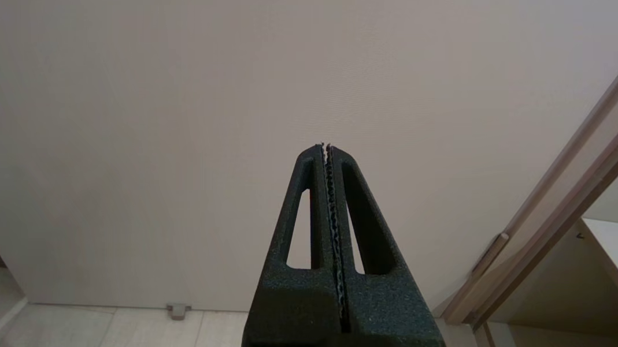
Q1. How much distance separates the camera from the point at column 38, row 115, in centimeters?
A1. 49.3

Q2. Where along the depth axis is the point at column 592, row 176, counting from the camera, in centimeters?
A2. 59.2

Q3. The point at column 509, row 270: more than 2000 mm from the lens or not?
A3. no

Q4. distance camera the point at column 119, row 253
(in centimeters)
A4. 69.9

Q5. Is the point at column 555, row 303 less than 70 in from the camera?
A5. yes

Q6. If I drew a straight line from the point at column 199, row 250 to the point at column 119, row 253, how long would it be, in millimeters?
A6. 159

